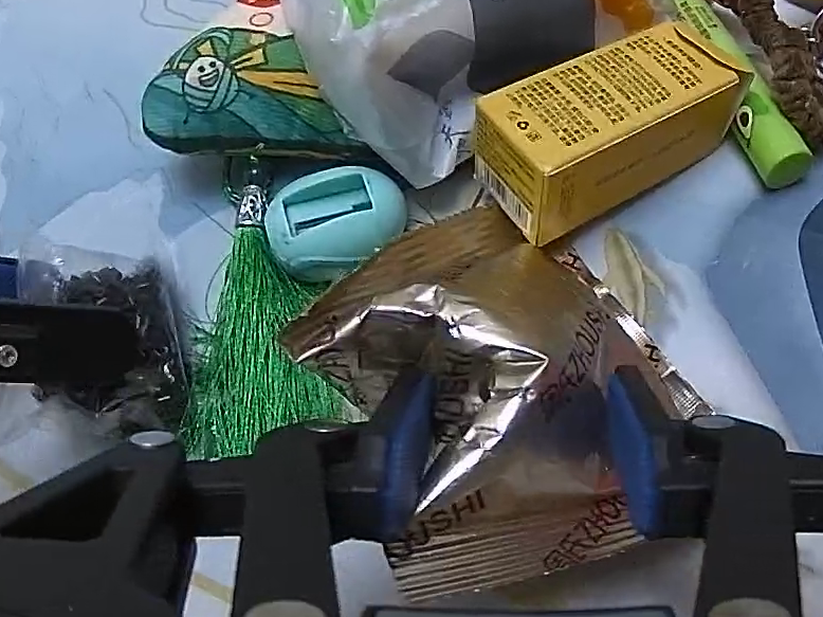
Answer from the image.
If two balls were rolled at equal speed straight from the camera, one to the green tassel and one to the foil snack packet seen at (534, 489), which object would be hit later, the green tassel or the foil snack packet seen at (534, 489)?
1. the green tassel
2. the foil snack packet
1
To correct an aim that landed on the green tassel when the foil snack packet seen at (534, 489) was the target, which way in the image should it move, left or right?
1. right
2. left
1
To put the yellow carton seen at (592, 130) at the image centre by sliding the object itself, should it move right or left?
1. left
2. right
1
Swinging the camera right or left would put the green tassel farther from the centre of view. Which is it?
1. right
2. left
1
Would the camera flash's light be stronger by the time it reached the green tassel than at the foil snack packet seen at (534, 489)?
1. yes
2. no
2
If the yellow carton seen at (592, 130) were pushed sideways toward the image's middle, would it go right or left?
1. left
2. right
1
